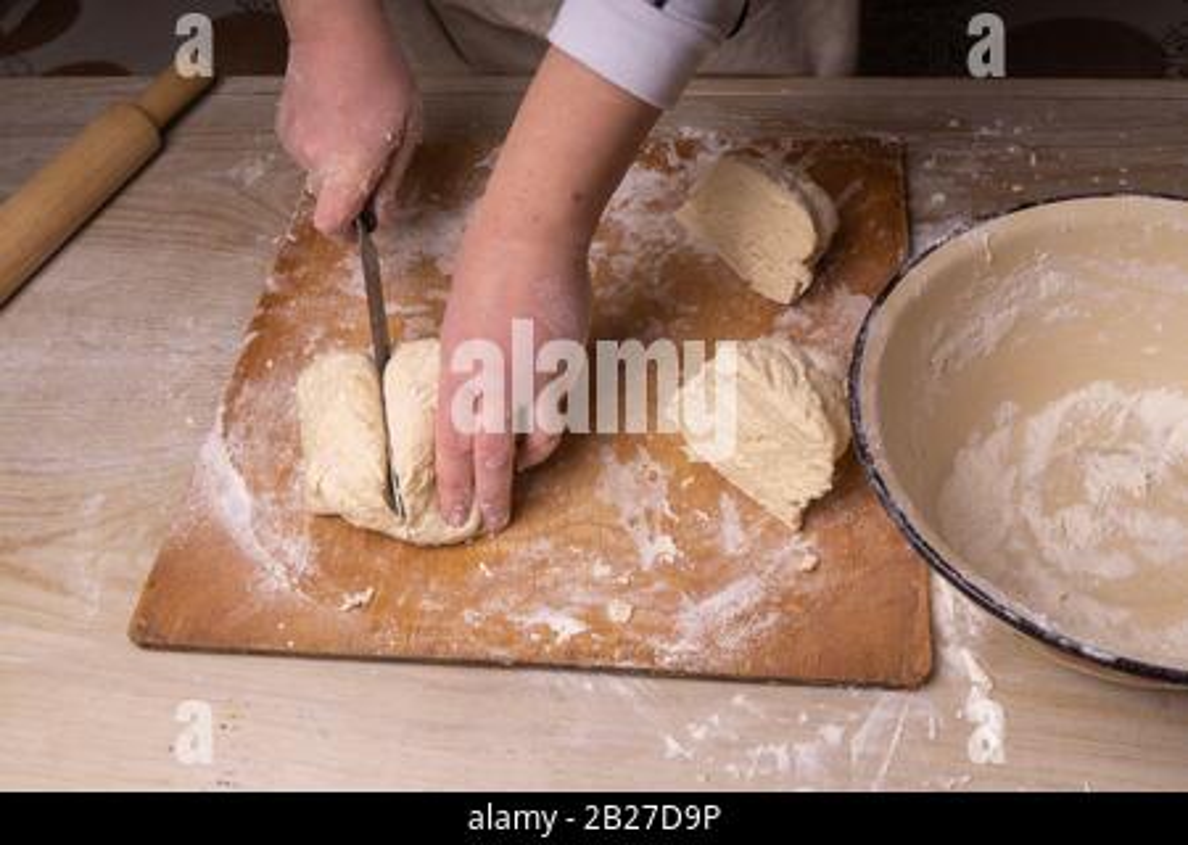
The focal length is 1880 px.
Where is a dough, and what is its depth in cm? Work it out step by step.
Location: (365, 450)
Edges: (344, 352), (407, 542)
Span in the image = √((407 − 344)² + (542 − 352)²) = 200 px
Actual span ≈ 10.5 cm
Distance = focal length × actual span / span in the image = 1880 × 10.5 / 200 = 98.7 cm
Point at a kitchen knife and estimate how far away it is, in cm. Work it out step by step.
Location: (378, 339)
Edges: (365, 209), (402, 518)
Span in the image = √((402 − 365)² + (518 − 209)²) = 311 px
Actual span ≈ 17.0 cm
Distance = focal length × actual span / span in the image = 1880 × 17.0 / 311 = 102.8 cm
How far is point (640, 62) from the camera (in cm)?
93.2
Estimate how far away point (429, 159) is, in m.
1.176
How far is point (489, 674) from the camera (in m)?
0.948
